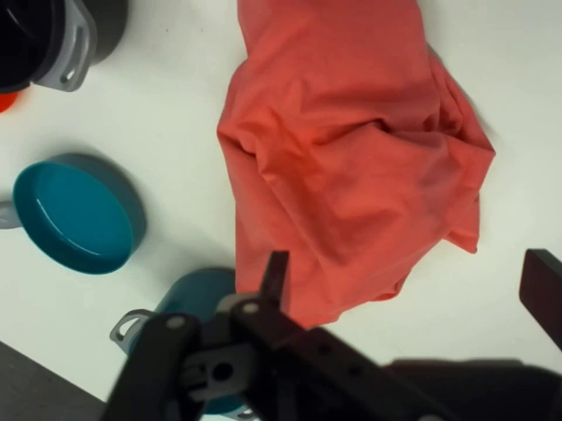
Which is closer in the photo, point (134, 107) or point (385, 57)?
point (385, 57)

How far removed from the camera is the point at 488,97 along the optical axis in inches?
11.22

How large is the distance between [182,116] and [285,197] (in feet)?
0.404

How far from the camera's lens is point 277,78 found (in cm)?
27.2

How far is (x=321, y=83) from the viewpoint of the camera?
0.267 m

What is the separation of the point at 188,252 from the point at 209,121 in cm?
13.4

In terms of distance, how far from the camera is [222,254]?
408mm

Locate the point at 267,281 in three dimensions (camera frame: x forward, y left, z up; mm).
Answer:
(133, 4, -22)

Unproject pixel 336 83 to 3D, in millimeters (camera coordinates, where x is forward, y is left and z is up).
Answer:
(266, -35, 79)

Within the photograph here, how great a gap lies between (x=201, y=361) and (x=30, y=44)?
0.278 metres

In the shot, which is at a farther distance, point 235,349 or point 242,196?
point 242,196

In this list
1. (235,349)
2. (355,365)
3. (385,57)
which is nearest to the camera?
(355,365)

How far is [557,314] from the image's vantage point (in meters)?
0.128

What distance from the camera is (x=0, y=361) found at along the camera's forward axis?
2.695 ft

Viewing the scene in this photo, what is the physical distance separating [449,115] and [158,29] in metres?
0.216

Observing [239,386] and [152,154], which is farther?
[152,154]

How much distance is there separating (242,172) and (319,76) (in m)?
0.086

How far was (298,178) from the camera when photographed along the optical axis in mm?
289

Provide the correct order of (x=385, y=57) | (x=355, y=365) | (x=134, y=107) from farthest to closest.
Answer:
(x=134, y=107), (x=385, y=57), (x=355, y=365)

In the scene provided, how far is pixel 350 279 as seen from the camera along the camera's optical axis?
29.0 cm

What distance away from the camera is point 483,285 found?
0.360m

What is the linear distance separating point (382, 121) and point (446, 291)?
185mm

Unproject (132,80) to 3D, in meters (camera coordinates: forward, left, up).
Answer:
(0.346, 0.114, 0.101)
